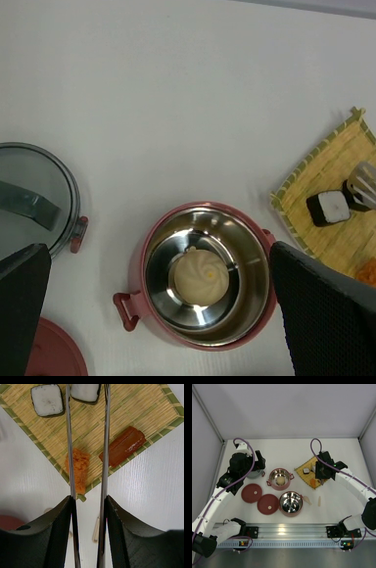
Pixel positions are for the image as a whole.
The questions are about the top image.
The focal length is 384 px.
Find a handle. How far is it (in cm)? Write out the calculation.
Position in the image: (4, 205)
Opposite edges: (3, 209), (11, 184)
Size in the image = √((11 − 3)² + (209 − 184)²) = 26 px
Physical size ≈ 2.4 cm
Depth = focal length × physical size ÷ size in the image = 384 × 2.4 ÷ 26 = 35.4 cm
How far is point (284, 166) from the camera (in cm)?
50.4
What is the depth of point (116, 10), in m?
0.516
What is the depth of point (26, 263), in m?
0.127
